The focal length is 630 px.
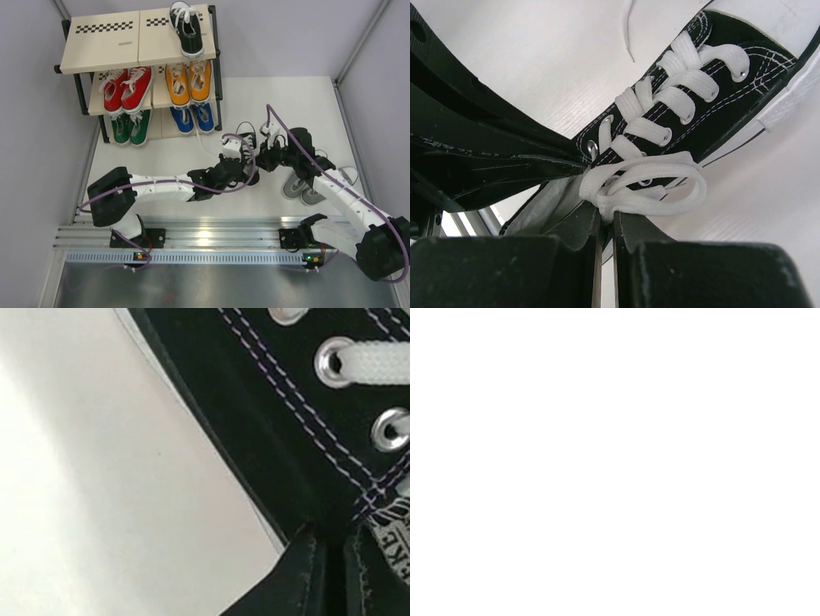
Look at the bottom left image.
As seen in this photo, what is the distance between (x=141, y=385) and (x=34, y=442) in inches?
1.87

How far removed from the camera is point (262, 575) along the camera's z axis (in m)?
0.256

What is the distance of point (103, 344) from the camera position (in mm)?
273

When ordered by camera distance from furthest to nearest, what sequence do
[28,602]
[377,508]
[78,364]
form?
[78,364], [28,602], [377,508]

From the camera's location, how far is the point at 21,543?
25.3 centimetres

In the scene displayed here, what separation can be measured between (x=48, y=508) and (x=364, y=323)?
0.568 ft

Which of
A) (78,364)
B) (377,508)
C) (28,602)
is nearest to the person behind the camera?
(377,508)

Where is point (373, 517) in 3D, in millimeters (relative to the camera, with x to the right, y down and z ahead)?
(35, 12, 125)

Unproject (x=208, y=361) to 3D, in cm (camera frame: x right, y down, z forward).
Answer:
(0.1, -2.2, 13.9)

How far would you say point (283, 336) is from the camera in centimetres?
12.5

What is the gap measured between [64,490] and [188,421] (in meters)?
0.056

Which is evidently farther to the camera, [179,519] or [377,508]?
[179,519]

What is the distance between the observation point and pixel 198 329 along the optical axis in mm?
138

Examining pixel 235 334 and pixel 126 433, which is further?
pixel 126 433

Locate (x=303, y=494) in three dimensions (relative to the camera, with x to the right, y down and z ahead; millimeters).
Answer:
(21, 7, 131)

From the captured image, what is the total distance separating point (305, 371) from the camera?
0.123m

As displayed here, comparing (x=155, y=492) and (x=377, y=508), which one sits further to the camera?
(x=155, y=492)

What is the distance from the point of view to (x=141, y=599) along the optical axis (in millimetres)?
251

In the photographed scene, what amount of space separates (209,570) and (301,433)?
138mm

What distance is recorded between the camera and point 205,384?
0.463ft

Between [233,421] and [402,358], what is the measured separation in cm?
4.3

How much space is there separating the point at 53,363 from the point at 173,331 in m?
0.140

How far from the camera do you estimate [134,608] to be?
250 mm
